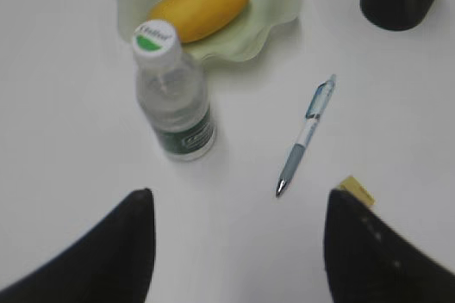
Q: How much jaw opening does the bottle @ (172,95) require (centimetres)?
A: About 5.5 cm, judging by the image.
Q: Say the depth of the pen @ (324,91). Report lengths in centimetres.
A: About 44.7 cm.
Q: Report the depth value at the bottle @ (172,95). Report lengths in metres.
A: About 0.324 m.
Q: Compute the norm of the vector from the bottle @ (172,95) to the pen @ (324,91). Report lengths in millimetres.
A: I'd say 189 mm.
